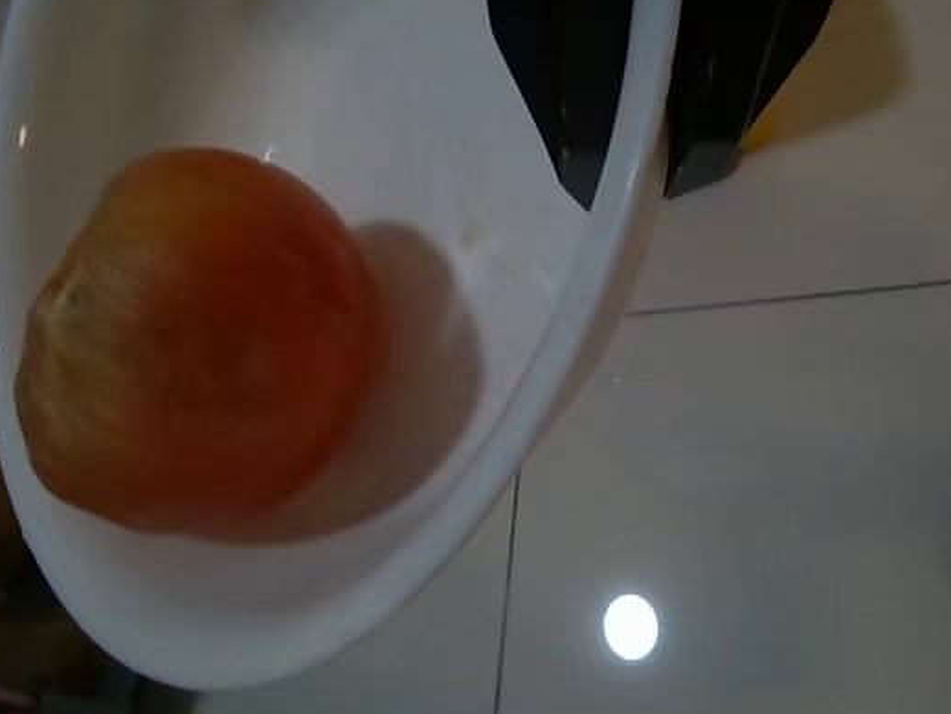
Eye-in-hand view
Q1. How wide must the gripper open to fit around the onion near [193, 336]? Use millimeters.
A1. roughly 51 mm

